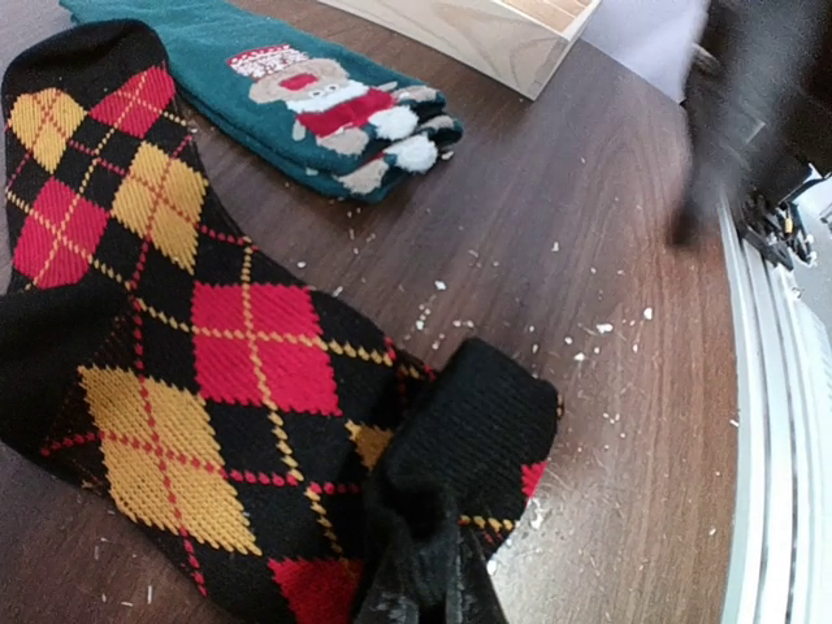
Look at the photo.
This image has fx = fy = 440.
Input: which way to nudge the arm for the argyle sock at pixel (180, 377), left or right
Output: Left, that's it.
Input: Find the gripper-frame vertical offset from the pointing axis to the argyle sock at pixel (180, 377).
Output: Move the gripper 36 mm up.
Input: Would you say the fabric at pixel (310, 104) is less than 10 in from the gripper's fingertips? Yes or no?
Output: yes
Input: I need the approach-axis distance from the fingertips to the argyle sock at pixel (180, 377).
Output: About 16 mm, forward only.
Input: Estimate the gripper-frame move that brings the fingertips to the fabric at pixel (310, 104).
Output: It's 52 mm left, 101 mm up and 121 mm forward.
